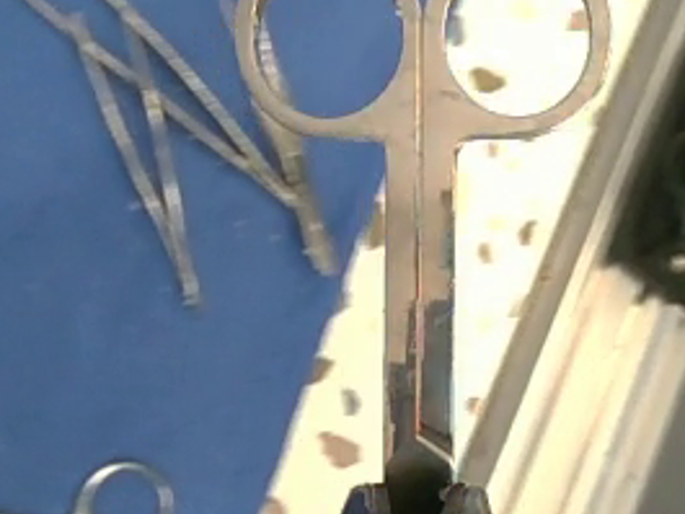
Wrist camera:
**Depth of pixel [644, 430] minus depth of pixel [91, 104], in millimeters?**
Around 136 millimeters

